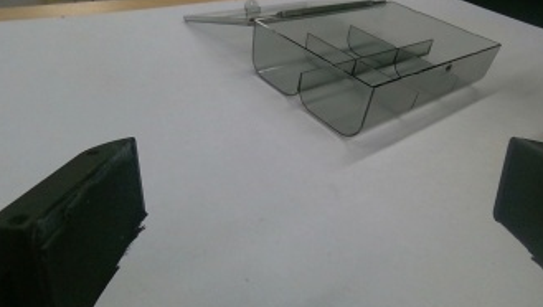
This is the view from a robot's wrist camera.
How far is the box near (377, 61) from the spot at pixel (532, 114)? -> 14.5 cm
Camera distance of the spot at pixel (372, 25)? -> Close to 37.4 cm.
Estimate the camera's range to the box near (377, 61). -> That's 30.6 cm.
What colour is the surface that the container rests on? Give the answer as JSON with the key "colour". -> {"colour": "white"}
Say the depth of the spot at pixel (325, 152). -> Roughly 23.0 cm.
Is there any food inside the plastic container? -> No, the container is empty.
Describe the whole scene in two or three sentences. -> A see-through, smoky grey plastic box with inner dividers sits open and empty on a white surface. Its lid is folded back behind it. Two dark gripper fingers reach in from the left and right edges of the photo.
